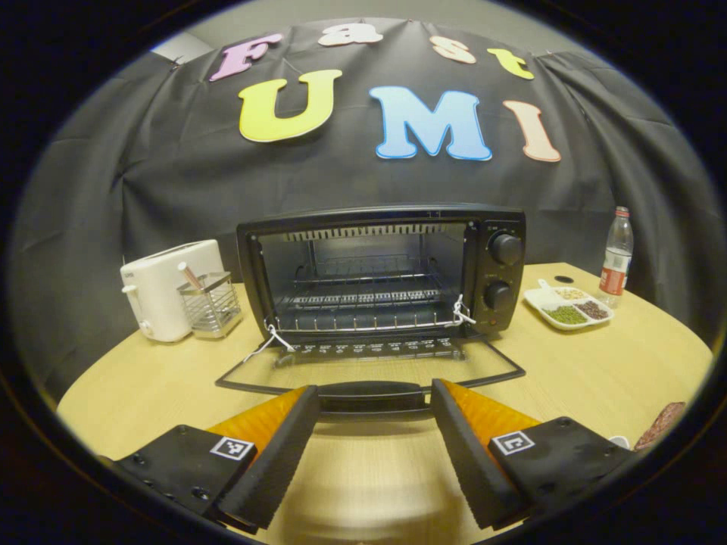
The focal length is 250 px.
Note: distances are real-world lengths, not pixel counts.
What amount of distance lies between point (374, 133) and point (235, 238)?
1.765 ft

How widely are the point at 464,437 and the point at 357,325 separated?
26.4 cm

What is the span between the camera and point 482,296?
278mm

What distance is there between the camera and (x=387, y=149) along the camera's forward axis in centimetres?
60.0

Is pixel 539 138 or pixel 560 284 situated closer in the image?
pixel 560 284

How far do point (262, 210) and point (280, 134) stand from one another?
10.42 inches

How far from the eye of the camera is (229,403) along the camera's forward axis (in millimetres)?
225

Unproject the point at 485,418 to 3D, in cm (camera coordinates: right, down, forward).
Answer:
(5.7, 7.8, 8.4)

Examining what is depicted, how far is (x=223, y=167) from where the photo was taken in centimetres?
58.1

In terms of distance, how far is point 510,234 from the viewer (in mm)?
249

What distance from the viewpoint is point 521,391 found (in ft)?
0.648

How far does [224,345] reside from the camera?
366 mm

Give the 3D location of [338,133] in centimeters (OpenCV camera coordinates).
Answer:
(-7.2, -45.0, 58.5)

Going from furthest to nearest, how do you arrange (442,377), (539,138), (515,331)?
(539,138), (515,331), (442,377)

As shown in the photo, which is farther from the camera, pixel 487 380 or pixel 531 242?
pixel 531 242

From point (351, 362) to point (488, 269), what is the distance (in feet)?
0.722

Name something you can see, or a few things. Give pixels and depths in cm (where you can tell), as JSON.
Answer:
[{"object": "black electric oven", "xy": [382, 269]}, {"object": "door handle", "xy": [373, 393]}, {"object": "wire holder", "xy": [210, 304]}, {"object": "white toaster", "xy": [162, 298], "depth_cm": 32.9}, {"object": "wooden table", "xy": [132, 393]}, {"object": "plastic bottle", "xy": [615, 257]}]

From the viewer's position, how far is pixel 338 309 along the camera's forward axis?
0.380 meters
